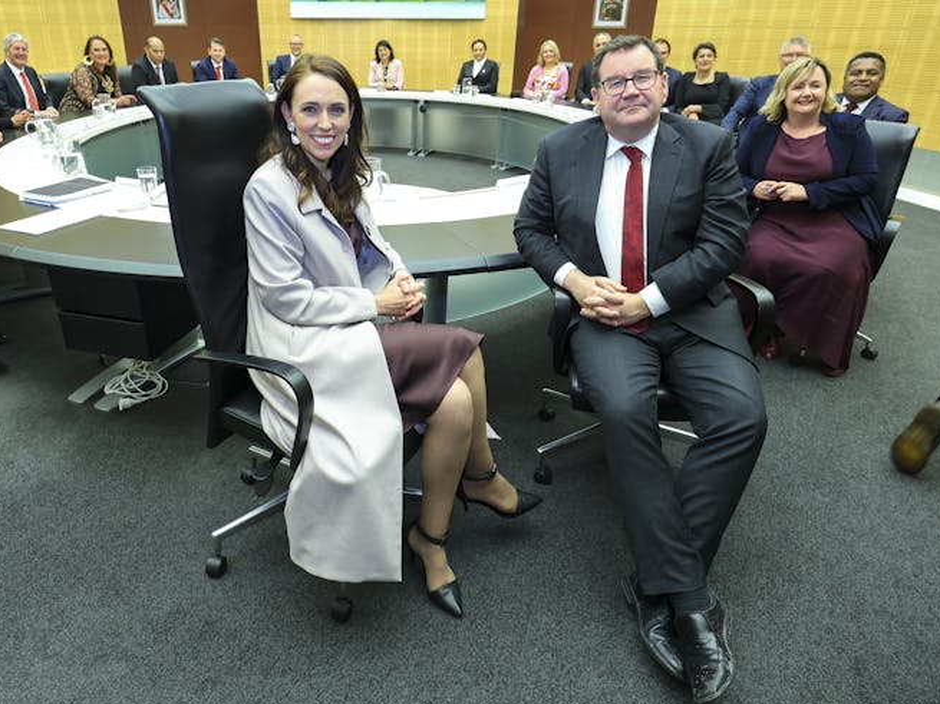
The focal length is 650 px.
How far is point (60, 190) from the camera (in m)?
2.377
